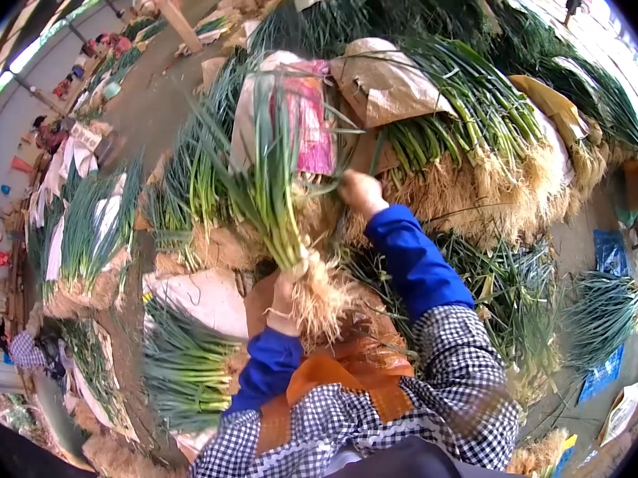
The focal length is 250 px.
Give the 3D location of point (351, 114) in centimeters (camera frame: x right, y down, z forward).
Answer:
(9.6, -37.0, 65.5)

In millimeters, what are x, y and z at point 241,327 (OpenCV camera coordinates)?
(-316, 364, 926)

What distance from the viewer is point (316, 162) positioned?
59.3cm

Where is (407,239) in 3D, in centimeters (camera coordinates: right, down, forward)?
(16.1, 0.1, 42.5)

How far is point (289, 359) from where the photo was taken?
1.254 ft

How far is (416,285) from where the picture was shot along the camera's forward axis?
382 millimetres

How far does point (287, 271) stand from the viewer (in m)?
0.40

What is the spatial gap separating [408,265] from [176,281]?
1065mm

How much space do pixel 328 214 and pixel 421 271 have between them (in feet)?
0.96

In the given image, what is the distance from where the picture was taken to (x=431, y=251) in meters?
0.40

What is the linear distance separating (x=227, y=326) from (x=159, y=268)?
432mm

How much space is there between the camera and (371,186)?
517 mm

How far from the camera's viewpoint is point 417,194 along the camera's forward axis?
0.53m

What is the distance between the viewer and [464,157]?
46.8 cm

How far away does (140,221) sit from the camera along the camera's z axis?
4.185 ft

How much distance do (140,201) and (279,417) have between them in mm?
1644

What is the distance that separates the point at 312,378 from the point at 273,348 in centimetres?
8.6
